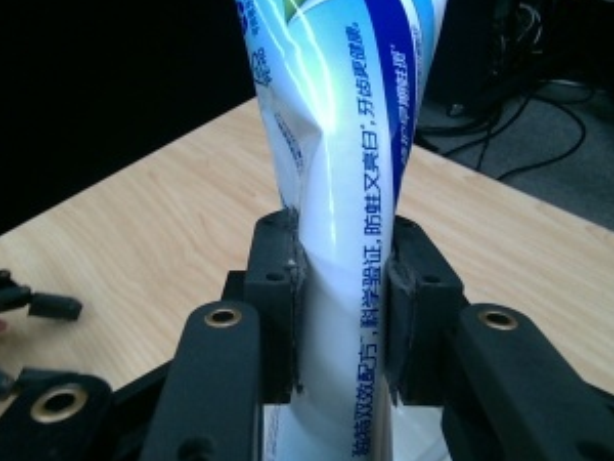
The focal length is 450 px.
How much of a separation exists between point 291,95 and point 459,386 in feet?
0.191

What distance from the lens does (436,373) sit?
0.079 m

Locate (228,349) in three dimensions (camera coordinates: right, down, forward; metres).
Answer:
(-0.012, 0.017, 0.065)

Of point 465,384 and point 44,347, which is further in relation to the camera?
point 44,347

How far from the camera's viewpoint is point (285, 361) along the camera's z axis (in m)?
0.080

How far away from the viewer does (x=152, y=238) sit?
453 millimetres

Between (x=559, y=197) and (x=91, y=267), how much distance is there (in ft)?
4.437

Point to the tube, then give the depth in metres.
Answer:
[338, 173], 0.081 metres

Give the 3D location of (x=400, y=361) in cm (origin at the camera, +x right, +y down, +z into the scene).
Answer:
(1.7, 2.4, 8.1)

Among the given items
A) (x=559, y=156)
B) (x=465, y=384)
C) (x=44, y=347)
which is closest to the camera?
(x=465, y=384)

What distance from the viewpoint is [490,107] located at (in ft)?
5.467

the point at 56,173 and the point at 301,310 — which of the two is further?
the point at 56,173

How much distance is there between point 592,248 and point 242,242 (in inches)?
12.17

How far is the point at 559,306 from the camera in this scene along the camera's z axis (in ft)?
1.129

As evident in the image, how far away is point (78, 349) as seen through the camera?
371mm

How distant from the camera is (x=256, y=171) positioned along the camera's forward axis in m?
0.512

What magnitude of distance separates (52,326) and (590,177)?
1530mm

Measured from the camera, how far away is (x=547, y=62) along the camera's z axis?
67.31 inches
